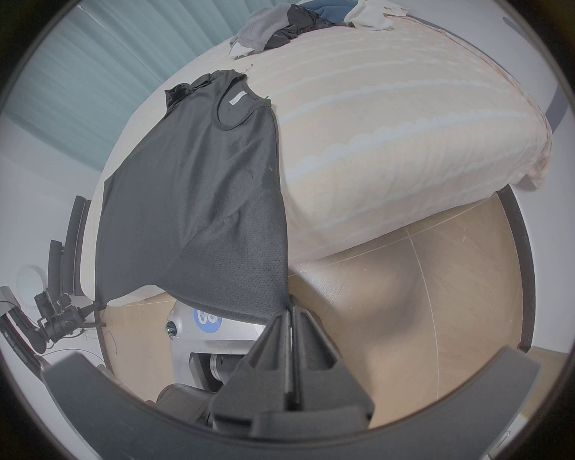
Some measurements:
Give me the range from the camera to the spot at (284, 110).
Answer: From the viewpoint of this photo, the spot at (284, 110) is 167 mm away.
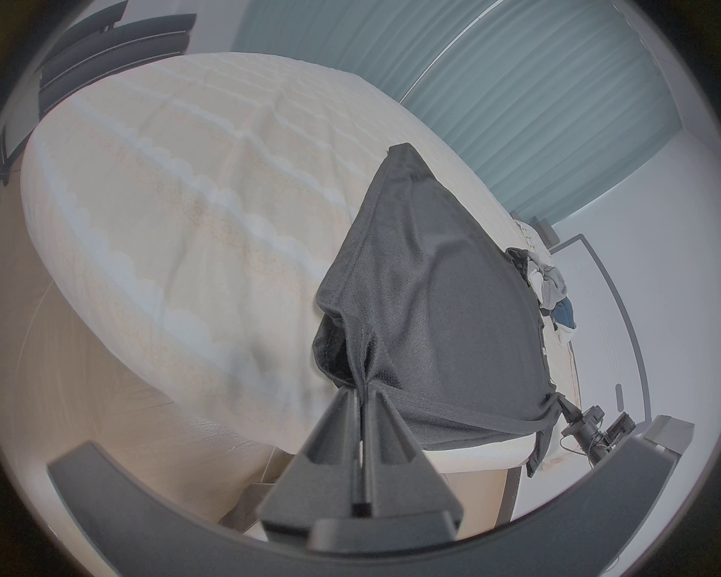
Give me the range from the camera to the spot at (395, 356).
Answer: From the viewpoint of this photo, the spot at (395, 356) is 128 mm away.
